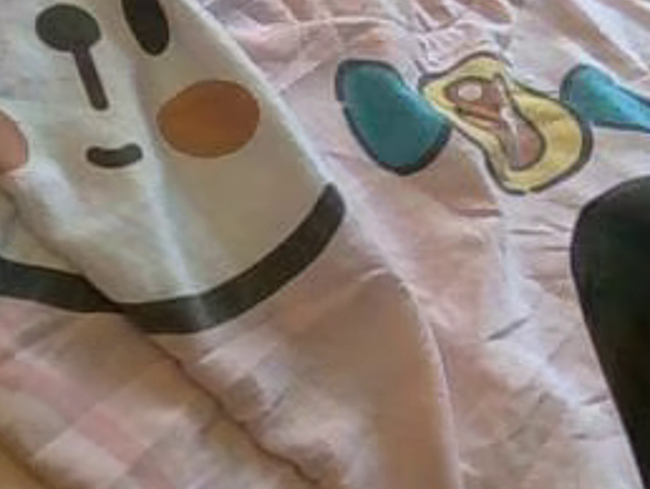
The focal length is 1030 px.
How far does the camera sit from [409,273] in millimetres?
352

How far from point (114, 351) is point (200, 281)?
3.3 cm

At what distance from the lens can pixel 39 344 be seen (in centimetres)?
25.7

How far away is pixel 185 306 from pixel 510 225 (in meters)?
0.147

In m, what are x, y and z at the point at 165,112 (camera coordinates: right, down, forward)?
(-0.049, -0.040, 0.300)

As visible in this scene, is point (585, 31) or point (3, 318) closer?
point (3, 318)

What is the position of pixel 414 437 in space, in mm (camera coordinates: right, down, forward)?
(24, 56, 304)

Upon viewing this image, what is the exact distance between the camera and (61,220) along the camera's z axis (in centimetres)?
26.3

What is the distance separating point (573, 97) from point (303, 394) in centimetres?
20.5

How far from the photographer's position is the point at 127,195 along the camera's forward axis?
0.911 ft

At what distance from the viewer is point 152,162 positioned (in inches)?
11.30

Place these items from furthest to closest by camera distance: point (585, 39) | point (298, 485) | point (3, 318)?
point (585, 39)
point (298, 485)
point (3, 318)

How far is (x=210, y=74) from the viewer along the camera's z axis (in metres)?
0.307

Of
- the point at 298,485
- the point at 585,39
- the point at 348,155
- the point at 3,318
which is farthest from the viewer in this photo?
the point at 585,39

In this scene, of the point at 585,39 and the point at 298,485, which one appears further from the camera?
the point at 585,39

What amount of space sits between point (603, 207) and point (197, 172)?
0.205 meters

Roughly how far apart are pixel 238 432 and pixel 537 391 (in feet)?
0.336

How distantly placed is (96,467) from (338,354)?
8.4 centimetres

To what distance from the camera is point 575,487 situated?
316mm

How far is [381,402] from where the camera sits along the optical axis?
30.6 cm

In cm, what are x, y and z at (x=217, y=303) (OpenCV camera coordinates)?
(-3.1, 1.7, 28.8)

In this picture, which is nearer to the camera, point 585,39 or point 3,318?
point 3,318

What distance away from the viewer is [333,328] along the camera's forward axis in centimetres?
30.8
